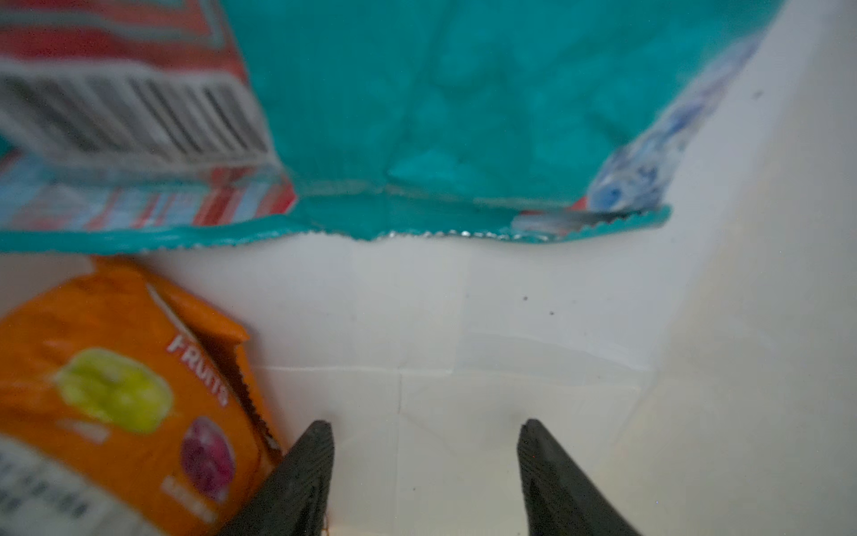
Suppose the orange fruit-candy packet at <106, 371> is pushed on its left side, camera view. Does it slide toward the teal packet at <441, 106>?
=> yes
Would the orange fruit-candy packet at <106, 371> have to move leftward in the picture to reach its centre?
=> no
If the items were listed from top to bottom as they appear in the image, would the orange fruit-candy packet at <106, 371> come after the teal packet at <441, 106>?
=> yes
